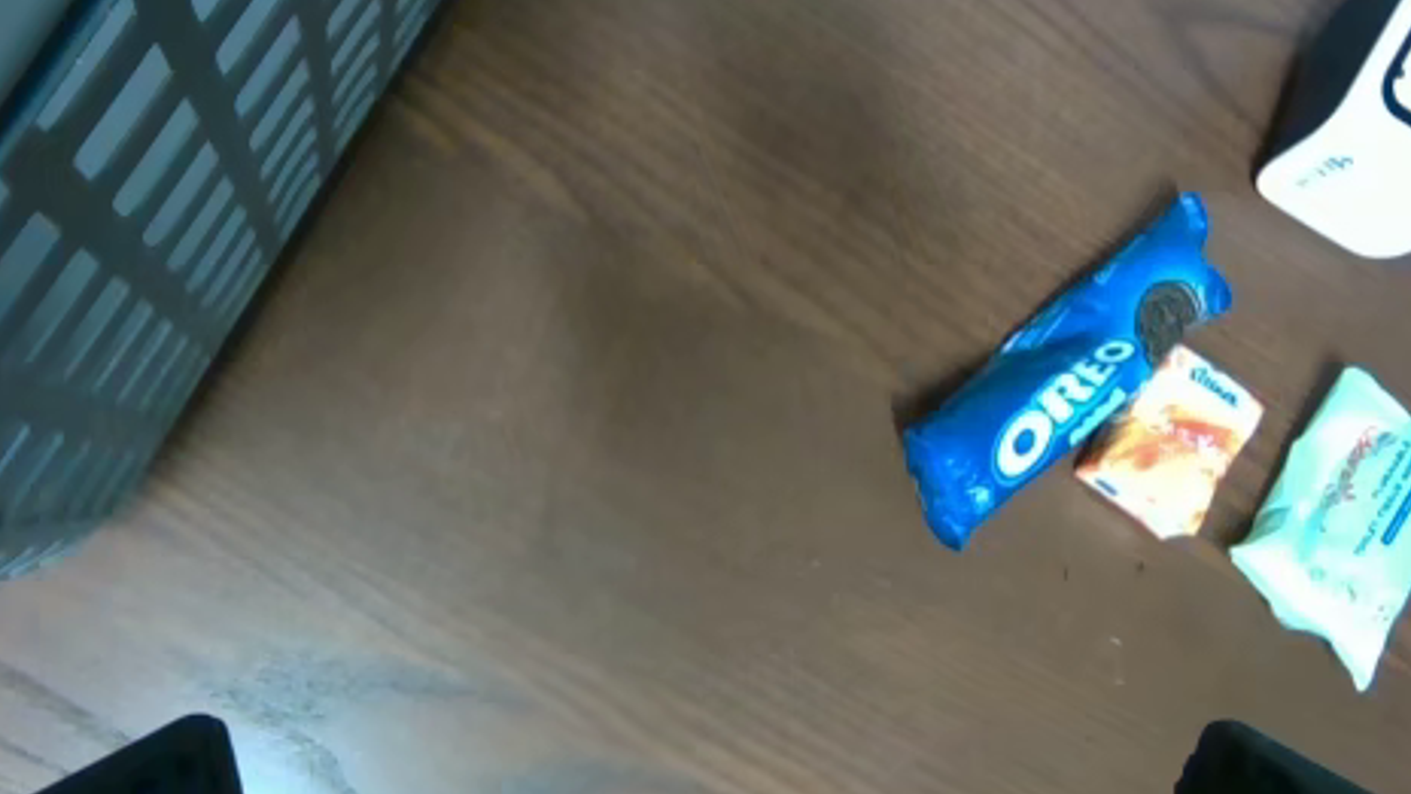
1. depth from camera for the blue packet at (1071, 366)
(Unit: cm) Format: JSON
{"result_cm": 41.2}
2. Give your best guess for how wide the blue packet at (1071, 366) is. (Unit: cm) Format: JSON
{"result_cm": 5.6}
